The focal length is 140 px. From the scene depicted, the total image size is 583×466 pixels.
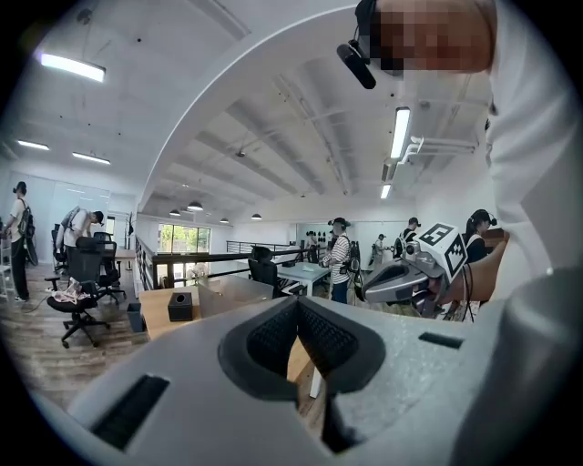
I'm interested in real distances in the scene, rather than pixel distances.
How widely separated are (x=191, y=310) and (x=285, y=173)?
5.06 metres

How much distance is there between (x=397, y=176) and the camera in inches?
141.39

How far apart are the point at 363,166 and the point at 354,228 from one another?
2743 millimetres

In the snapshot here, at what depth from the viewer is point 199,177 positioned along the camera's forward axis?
4.47 metres

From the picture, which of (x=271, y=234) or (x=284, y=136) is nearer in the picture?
(x=284, y=136)

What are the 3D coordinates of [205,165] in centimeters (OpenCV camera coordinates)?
(-296.8, -228.4, 396.4)

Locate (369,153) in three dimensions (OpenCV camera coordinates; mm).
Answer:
(1959, -2009, 2958)

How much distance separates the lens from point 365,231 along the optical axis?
5344mm

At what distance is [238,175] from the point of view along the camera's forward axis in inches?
190.01

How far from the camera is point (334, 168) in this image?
3623mm

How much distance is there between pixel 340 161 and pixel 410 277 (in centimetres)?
401.6

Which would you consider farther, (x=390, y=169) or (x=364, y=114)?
(x=390, y=169)

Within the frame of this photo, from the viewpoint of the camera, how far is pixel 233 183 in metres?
5.08

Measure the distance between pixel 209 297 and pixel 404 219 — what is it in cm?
644.4

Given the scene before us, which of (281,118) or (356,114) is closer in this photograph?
(356,114)

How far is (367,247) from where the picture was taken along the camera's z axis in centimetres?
526.2

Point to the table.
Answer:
[157,308]

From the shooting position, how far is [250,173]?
15.493ft
